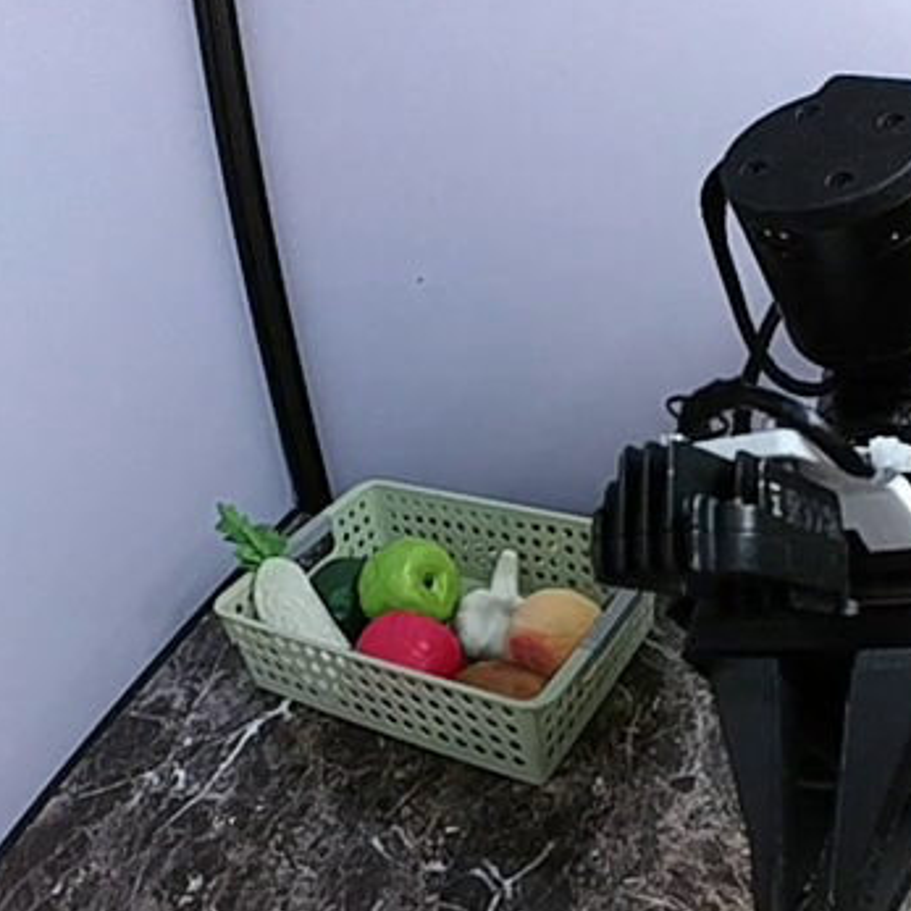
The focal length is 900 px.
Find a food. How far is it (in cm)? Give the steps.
Pixel: (552, 620)
Edge pixels: (527, 667), (570, 592)
Span in the image = sqrt((570 - 527)^2 + (667 - 592)^2) = 86 px
Real span ≈ 6.1 cm
Distance from the camera = focal length * real span / span in the image = 900 * 6.1 / 86 = 63.8 cm
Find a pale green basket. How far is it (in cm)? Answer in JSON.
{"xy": [500, 733], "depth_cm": 56.5}
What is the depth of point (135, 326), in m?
0.696
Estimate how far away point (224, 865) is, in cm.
54.1
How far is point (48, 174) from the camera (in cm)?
56.7
